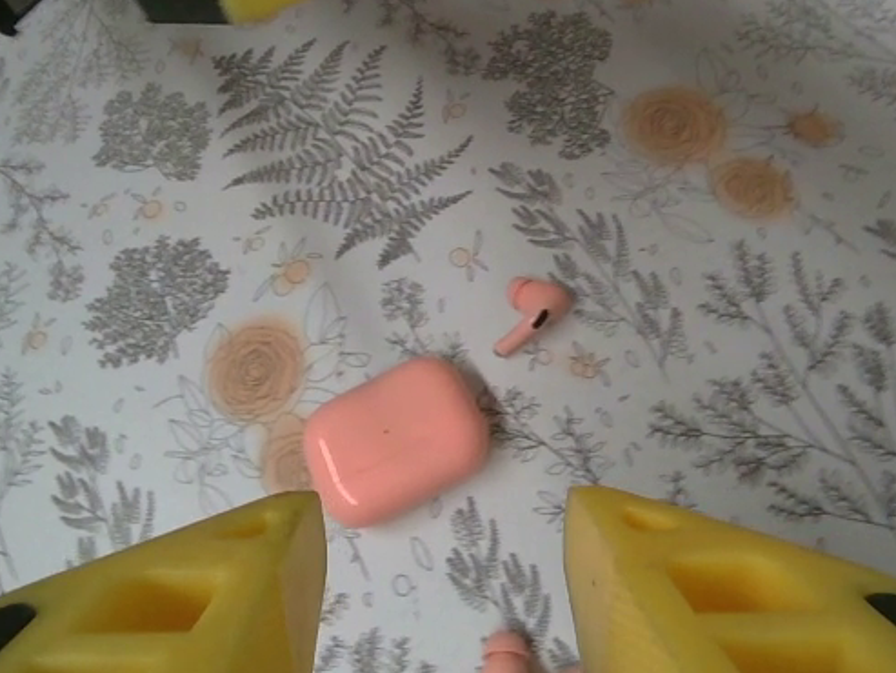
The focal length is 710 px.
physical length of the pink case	6.0 centimetres
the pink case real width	4.2 centimetres
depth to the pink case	23.0 centimetres
